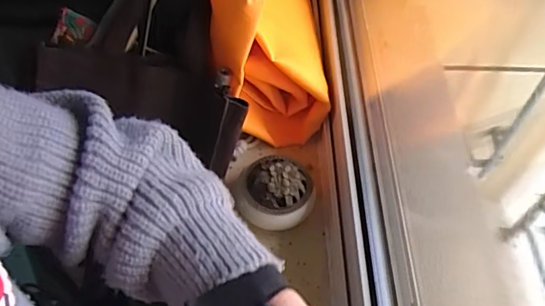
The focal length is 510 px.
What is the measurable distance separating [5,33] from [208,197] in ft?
1.270

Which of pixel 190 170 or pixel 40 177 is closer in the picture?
pixel 40 177

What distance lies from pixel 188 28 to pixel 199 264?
0.988 ft

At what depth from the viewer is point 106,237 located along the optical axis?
345 mm

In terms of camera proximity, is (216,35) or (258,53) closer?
(216,35)

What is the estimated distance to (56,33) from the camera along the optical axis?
21.99 inches

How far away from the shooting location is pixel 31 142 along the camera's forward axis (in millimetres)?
306

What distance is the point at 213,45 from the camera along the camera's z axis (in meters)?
0.544

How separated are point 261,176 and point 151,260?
235 mm

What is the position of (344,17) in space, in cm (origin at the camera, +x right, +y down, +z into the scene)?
(9.6, -17.9, 67.7)

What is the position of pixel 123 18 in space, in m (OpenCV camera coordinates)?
(-0.165, -0.149, 0.564)

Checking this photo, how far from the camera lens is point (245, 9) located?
0.487 metres

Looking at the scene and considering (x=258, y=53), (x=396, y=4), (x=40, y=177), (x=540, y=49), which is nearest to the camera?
(x=40, y=177)

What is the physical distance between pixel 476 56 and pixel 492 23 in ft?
0.357

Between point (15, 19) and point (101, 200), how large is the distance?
0.365m

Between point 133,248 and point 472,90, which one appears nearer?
point 133,248

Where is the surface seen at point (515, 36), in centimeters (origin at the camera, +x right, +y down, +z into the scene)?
(56.6, -27.2, 119.1)

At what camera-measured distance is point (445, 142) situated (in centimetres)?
65.7

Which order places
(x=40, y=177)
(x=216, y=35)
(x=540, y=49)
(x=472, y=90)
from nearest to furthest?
1. (x=40, y=177)
2. (x=216, y=35)
3. (x=540, y=49)
4. (x=472, y=90)

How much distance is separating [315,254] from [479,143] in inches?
43.35

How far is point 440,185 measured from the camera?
0.618m

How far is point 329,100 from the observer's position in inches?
24.62

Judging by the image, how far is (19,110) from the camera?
31.2 centimetres
